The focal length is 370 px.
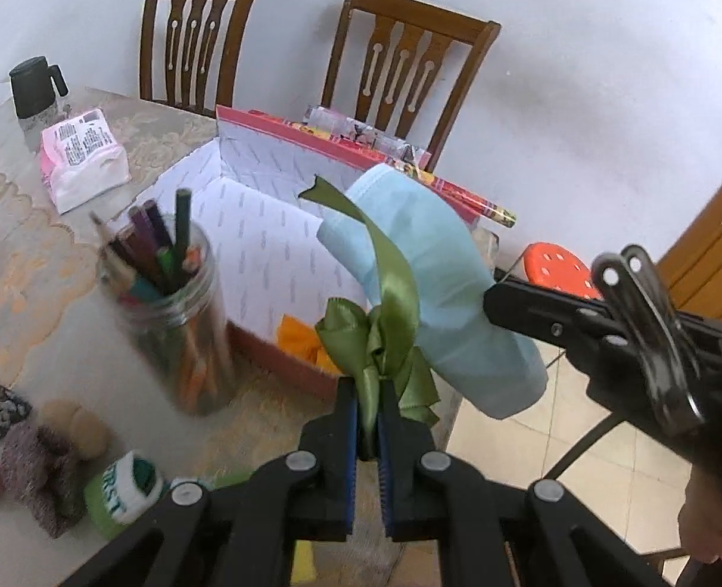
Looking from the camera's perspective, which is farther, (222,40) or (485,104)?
(485,104)

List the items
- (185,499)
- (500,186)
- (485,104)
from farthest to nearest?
(500,186) → (485,104) → (185,499)

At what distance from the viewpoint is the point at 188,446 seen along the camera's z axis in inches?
8.62

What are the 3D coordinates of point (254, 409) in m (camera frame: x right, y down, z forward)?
(-0.077, 0.083, 0.247)

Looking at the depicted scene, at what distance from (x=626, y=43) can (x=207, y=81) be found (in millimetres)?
1198

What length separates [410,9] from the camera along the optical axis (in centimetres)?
71.3

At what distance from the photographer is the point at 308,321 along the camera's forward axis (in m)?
0.293

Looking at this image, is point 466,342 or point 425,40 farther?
point 425,40

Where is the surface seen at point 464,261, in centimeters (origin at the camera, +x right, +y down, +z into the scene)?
(4.5, -1.4, 15.4)

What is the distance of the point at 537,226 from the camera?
3.699ft

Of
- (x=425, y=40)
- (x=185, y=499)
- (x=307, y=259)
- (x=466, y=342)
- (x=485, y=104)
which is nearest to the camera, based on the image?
(x=185, y=499)

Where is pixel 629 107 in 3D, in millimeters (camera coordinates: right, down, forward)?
(773, -535, 735)

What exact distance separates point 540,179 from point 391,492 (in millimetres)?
1160

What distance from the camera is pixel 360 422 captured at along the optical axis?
10.3 cm

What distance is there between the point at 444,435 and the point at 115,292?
241 mm

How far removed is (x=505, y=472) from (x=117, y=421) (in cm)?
110.5

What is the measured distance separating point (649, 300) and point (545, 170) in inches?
43.60

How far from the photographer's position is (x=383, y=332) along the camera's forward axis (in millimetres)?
116

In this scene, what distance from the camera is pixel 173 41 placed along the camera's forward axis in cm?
79.2

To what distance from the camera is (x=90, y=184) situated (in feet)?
1.032

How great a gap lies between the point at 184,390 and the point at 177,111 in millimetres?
471

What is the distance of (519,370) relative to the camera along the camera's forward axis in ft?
0.496

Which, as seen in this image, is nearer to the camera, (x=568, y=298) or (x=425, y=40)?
(x=568, y=298)
